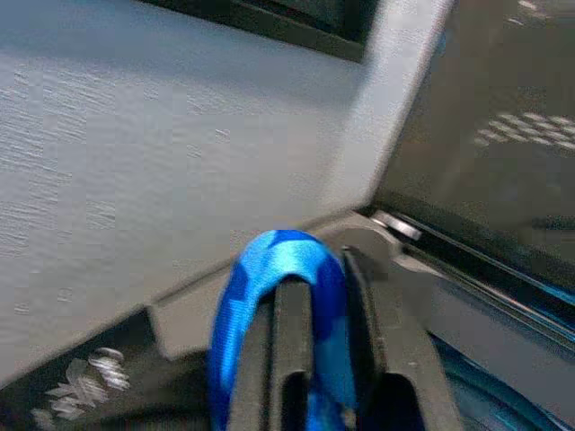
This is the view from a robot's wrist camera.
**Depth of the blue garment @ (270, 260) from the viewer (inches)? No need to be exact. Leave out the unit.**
4

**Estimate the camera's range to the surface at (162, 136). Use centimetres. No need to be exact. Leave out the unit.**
37

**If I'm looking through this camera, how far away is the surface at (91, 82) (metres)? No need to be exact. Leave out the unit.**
0.30

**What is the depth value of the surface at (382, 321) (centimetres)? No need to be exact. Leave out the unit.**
8

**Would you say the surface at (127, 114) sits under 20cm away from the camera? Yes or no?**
No

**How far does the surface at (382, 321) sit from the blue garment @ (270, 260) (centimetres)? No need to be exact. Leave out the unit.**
3

